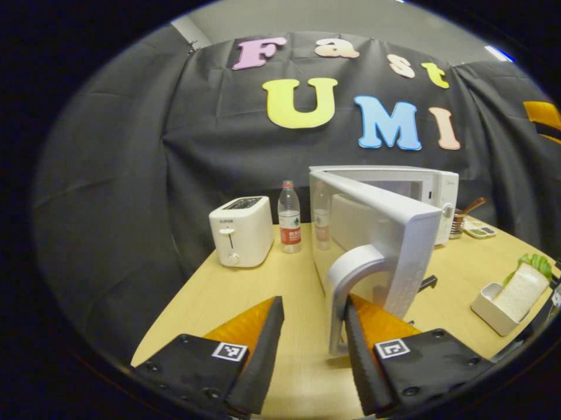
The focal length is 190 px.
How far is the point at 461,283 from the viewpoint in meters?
0.249

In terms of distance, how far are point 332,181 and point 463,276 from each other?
45.1 centimetres

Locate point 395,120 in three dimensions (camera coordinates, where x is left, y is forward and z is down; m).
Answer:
(-0.549, 0.701, -0.521)

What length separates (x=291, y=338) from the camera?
0.802 ft

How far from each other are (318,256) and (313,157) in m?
0.531

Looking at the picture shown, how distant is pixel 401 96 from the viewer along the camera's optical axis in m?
0.665

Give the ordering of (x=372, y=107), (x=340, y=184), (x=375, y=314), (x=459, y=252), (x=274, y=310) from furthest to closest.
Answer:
(x=372, y=107) > (x=459, y=252) > (x=340, y=184) > (x=274, y=310) > (x=375, y=314)

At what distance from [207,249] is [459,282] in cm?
104.2

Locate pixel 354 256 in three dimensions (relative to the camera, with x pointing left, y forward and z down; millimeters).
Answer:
(-52, 123, 38)

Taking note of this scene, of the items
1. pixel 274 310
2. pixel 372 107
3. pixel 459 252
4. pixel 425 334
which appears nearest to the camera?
pixel 425 334

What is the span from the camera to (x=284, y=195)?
559mm

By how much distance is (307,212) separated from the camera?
825 mm

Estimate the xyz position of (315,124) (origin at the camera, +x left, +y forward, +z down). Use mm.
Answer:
(-141, 730, -427)

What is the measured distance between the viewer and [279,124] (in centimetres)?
73.5

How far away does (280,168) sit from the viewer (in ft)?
2.571

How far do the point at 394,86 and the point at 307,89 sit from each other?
19.77 inches

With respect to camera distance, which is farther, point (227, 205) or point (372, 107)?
point (372, 107)

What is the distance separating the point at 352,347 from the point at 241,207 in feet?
1.585

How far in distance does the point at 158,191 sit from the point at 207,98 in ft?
1.777

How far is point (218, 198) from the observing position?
81.9cm

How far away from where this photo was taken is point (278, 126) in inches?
28.90

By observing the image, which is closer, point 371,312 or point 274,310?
point 371,312

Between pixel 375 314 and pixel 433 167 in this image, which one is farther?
pixel 433 167
